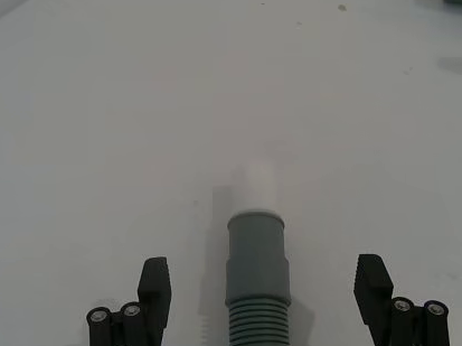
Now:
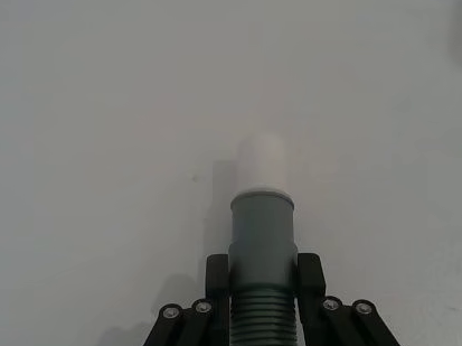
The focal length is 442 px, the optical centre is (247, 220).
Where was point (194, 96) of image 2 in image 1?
[193, 131]
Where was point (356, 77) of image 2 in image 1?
[337, 107]
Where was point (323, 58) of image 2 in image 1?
[308, 92]
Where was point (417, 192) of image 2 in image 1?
[394, 206]
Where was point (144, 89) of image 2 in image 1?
[150, 127]
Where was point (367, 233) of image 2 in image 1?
[349, 245]
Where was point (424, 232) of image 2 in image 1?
[401, 242]
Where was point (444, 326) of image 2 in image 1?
hidden
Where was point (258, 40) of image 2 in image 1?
[249, 79]
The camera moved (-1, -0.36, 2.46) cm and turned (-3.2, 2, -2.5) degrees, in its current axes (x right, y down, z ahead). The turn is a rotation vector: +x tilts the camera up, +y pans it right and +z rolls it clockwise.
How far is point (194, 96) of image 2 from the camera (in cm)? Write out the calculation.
In image 1: (193, 131)
Lens distortion: small
Without the rotation = (193, 131) rotated by (3.2, -2, 2.5) degrees = (181, 102)
Parallax in x = 181 - 194 = -13 px
Pixels from centre = 181 - 247 = -66 px
Depth = (focal length × move right - pixels from centre × move ahead) / parallax = (442 × (-1) - (-66) × 2.46) / (-13) = (-442 - (-162.36)) / (-13) = -279.64 / (-13) = 21.5 cm
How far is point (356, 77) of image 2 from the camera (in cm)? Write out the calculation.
In image 1: (337, 107)
Lens distortion: small
Without the rotation = (337, 107) rotated by (3.2, -2, 2.5) degrees = (328, 85)
Parallax in x = 328 - 356 = -28 px
Pixels from centre = 328 - 247 = 81 px
Depth = (focal length × move right - pixels from centre × move ahead) / parallax = (442 × (-1) - 81 × 2.46) / (-28) = (-442 - 199.26) / (-28) = -641.26 / (-28) = 22.9 cm
